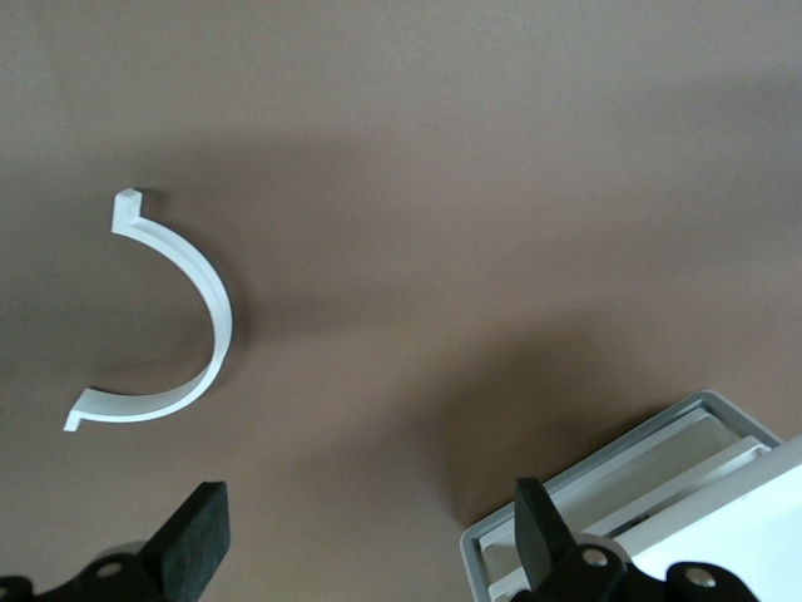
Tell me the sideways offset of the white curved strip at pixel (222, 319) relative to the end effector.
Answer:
0.124 m left
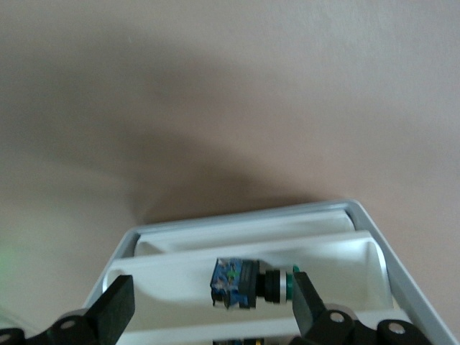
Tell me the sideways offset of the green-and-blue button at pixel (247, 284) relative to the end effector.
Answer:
0.024 m right
